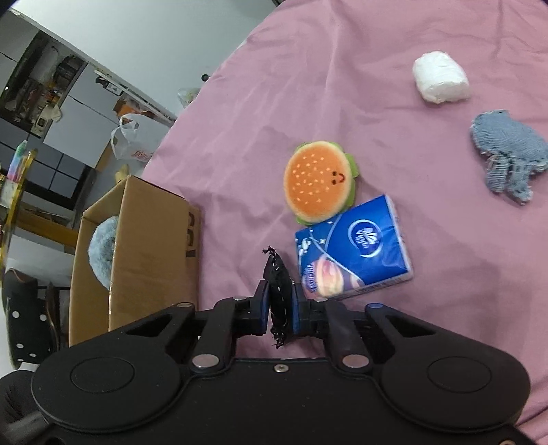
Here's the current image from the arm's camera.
Which sits further from the lens, point (258, 248) or point (155, 52)?

point (155, 52)

Figure out whether point (320, 21) or point (299, 140) is nearer the camera.

point (299, 140)

How far back from the lens is point (263, 234) in cm?

21.2

What is the true 3D distance from point (155, 52) to point (395, 58) in cm?

120.5

